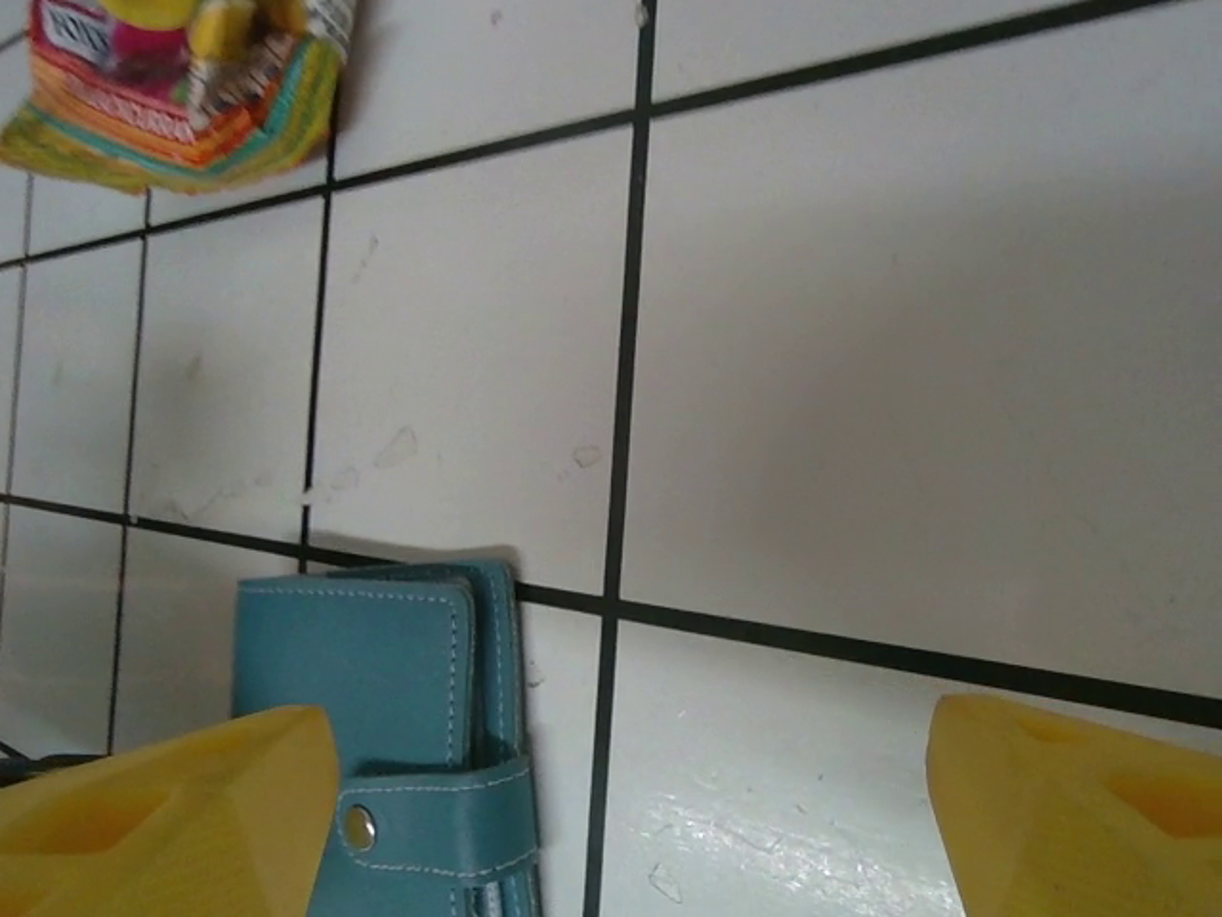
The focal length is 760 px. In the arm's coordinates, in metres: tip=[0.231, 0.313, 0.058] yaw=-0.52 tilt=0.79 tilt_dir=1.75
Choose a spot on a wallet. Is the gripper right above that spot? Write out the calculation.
Wallet: at (405, 650)
Spot straight below the gripper: (773, 684)
Offset right in the picture ≈ -0.078 m
Offset up in the picture ≈ 0.003 m
Picture right, in the arm's axes = (cos(yaw), sin(yaw)) = (cos(-0.52), sin(-0.52)) = (0.868, -0.497)
Picture up, in the arm's axes = (-sin(yaw), cos(yaw)) = (0.497, 0.868)
Move = offset right × picture right + offset up × picture up = -0.078 × (0.868, -0.497) + 0.003 × (0.497, 0.868) = (-0.066, 0.041) m
New position = tip + move = (0.231, 0.313) + (-0.066, 0.041) = (0.165, 0.354) m
Length of the move = √((-0.066)² + 0.041²) = 0.078 m
Lined up (within 0.02 m)? 0.078 ≥ 0.02, so no
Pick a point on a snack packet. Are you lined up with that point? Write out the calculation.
Snack packet: at (193, 96)
Spot straight below the gripper: (773, 684)
Offset right in the picture ≈ -0.121 m
Offset up in the picture ≈ 0.132 m
Picture right, in the arm's axes = (cos(yaw), sin(yaw)) = (cos(-0.52), sin(-0.52)) = (0.868, -0.497)
Picture up, in the arm's axes = (-sin(yaw), cos(yaw)) = (0.497, 0.868)
Move = offset right × picture right + offset up × picture up = -0.121 × (0.868, -0.497) + 0.132 × (0.497, 0.868) = (-0.039, 0.175) m
New position = tip + move = (0.231, 0.313) + (-0.039, 0.175) = (0.192, 0.488) m
Length of the move = √((-0.039)² + 0.175²) = 0.179 m
Lined up (within 0.02 m)? 0.179 ≥ 0.02, so no
